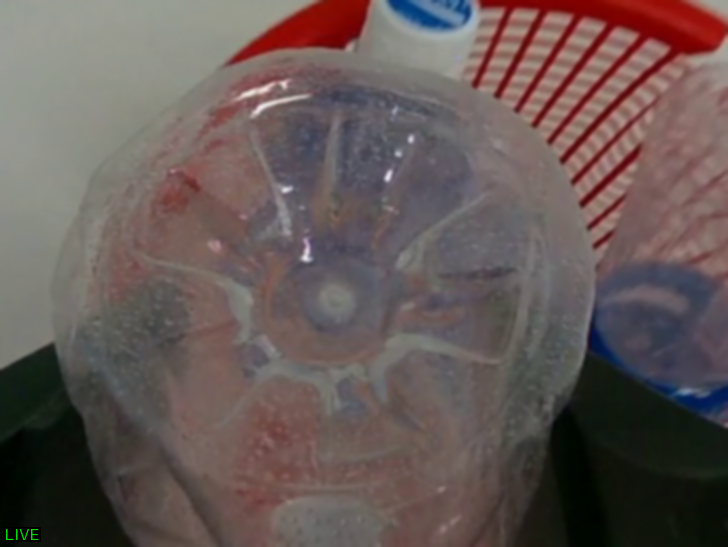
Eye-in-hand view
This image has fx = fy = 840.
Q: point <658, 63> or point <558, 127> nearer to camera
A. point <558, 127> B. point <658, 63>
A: B. point <658, 63>
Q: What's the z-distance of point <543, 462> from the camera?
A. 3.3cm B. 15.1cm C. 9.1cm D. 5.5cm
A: C. 9.1cm
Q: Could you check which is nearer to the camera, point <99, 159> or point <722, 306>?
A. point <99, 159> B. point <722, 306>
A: B. point <722, 306>
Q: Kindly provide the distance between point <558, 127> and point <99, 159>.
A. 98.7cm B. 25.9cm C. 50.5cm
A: B. 25.9cm
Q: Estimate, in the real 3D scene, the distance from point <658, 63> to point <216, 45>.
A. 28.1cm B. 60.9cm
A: A. 28.1cm
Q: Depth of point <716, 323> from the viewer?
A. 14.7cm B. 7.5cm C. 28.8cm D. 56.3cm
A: C. 28.8cm
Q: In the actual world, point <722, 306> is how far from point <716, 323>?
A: 0.7cm
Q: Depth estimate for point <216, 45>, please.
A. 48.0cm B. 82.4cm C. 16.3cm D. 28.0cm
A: A. 48.0cm
